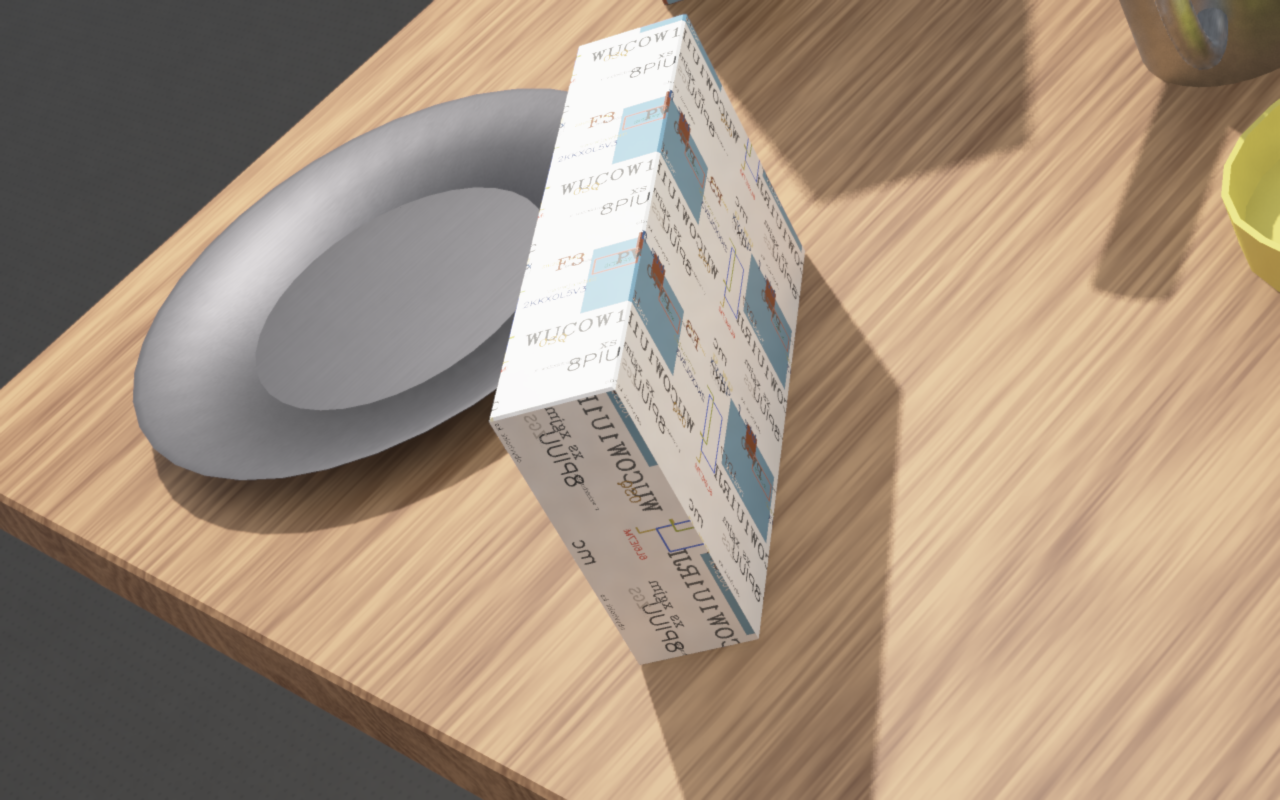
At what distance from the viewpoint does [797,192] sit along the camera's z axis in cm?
91.4

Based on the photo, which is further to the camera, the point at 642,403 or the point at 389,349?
the point at 389,349

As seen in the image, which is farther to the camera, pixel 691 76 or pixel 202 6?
pixel 202 6

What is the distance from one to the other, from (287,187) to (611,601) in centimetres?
33.7

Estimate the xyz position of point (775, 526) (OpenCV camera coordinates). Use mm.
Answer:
(39, 37, 791)

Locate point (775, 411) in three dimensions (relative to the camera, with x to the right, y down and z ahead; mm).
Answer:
(41, 3, 818)

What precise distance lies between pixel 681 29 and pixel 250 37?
73.65 inches

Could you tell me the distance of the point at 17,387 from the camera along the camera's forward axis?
103.9cm

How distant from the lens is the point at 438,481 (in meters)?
0.878

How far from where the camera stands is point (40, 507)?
3.176ft

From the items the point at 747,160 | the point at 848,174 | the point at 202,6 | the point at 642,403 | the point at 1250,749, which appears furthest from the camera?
the point at 202,6

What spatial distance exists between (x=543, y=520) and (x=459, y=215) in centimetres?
18.4

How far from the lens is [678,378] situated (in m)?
0.747

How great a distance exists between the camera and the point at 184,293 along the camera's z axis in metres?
1.009

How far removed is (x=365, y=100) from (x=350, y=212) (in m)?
0.091

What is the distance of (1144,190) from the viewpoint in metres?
0.835

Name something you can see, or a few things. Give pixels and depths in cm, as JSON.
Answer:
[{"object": "plate", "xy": [354, 295], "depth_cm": 97.7}]

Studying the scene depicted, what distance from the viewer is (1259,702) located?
2.182 feet
